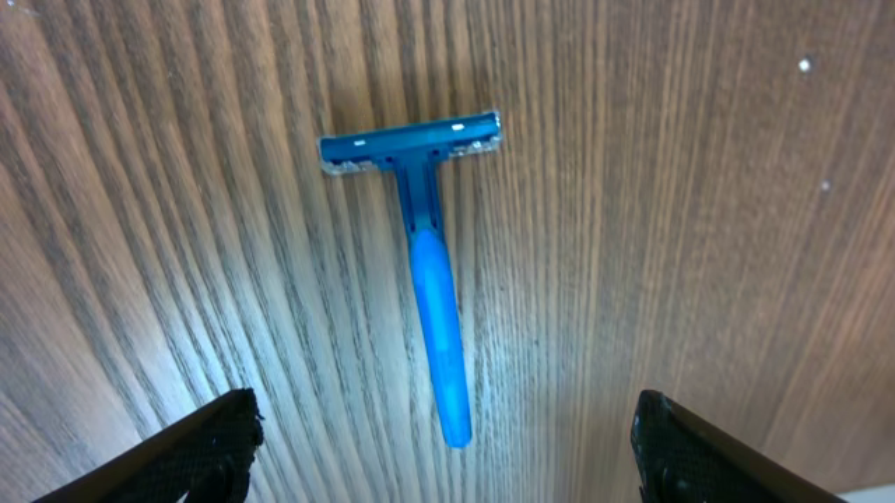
the blue razor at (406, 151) depth from viewpoint (inches) = 4.0
Camera frame vertical offset sign from the tool axis for the blue razor = up
